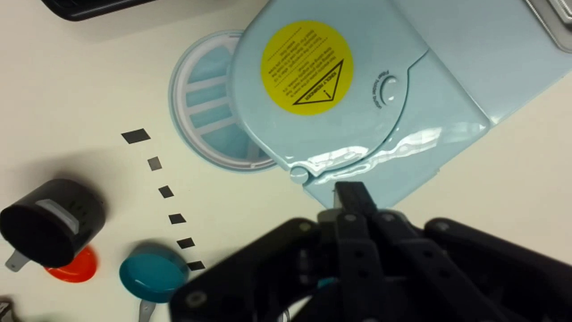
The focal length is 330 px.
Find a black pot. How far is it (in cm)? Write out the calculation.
Position in the image: (54, 219)
Edges: (26, 195), (83, 247)
Apparent size = √((83 − 26)² + (247 − 195)²) = 77 px
True size ≈ 10.4 cm
Depth = focal length × true size ÷ apparent size = 330 × 10.4 ÷ 77 = 44.6 cm
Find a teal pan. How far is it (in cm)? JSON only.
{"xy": [154, 275], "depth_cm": 58.0}
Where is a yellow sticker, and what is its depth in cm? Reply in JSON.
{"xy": [306, 67], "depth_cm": 22.9}
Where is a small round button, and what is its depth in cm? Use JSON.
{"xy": [389, 91], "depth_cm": 23.0}
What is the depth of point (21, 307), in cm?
65.1
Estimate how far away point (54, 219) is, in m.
0.441
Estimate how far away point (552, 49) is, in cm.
21.8
